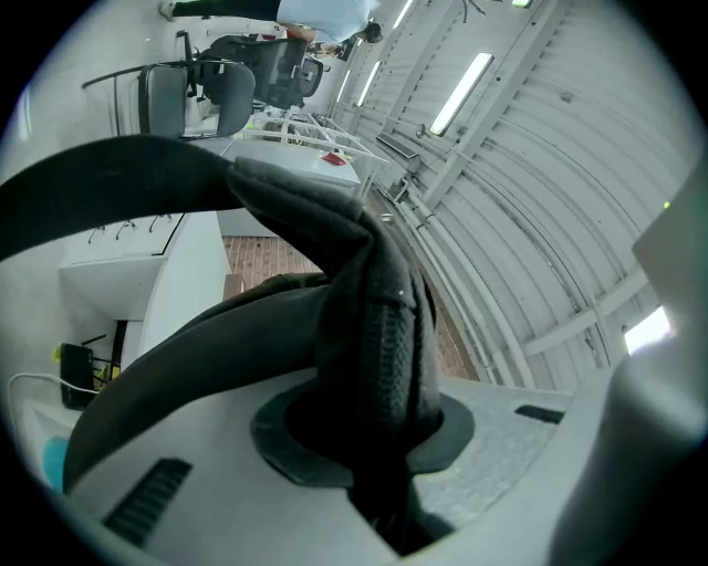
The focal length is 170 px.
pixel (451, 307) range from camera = 5.0ft
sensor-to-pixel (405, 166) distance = 6.7ft
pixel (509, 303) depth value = 4.1ft
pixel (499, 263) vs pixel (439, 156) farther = pixel (439, 156)
